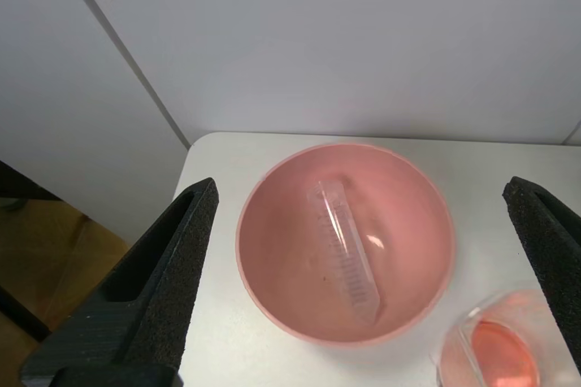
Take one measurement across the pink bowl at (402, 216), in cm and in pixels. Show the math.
Actual size ≈ 14.9 cm
Edges: (236, 244), (454, 244)
Size in the image = 454 − 236 = 218 px
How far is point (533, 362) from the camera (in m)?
0.28
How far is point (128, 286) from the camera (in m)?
0.08
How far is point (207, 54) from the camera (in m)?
0.29
